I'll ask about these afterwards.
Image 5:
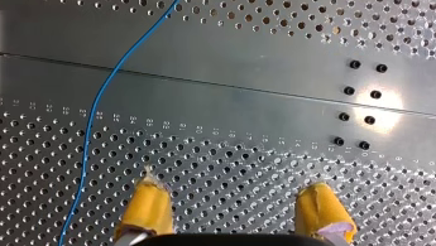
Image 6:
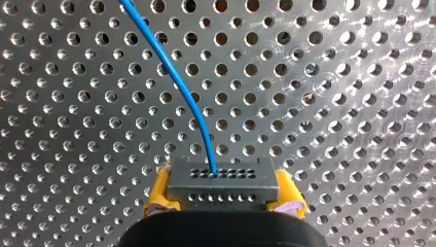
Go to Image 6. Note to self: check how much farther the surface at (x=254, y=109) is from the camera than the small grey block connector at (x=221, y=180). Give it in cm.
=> 10.4
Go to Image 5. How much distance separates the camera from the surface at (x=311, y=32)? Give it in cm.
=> 43.1
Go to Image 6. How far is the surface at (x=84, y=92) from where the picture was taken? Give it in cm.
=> 22.8
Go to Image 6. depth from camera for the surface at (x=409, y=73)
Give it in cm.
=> 20.3
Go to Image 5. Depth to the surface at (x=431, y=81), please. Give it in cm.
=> 43.2
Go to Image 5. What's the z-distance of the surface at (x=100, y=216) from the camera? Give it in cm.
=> 47.7
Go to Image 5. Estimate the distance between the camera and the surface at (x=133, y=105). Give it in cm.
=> 45.5
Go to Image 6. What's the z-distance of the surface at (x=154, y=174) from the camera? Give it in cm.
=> 24.7
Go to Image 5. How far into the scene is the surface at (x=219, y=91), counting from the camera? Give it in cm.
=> 44.7
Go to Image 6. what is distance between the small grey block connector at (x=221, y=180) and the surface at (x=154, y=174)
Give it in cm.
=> 14.3
